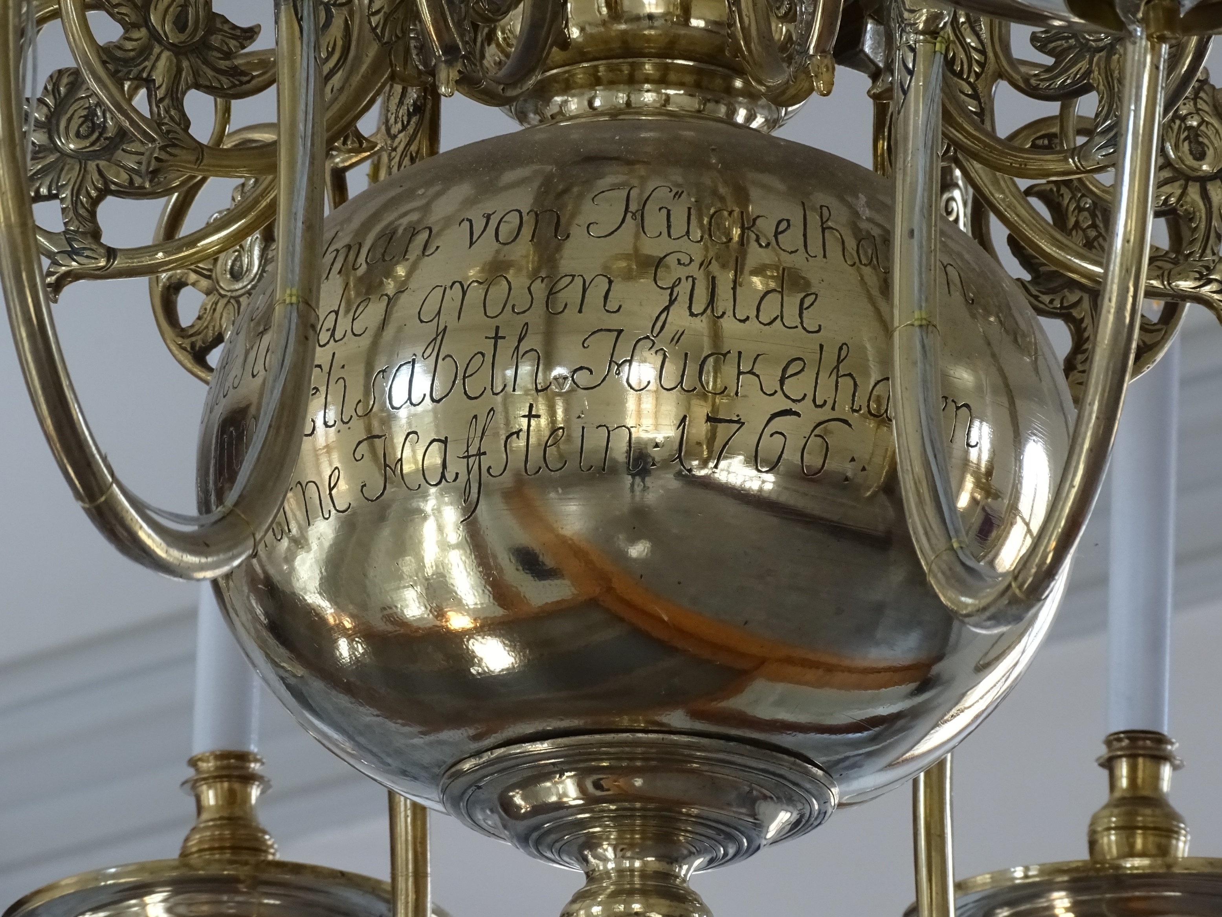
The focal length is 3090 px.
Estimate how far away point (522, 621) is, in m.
0.944
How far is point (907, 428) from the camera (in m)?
0.908
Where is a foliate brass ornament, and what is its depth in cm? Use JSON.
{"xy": [1078, 295], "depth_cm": 119.2}
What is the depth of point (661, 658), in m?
0.947
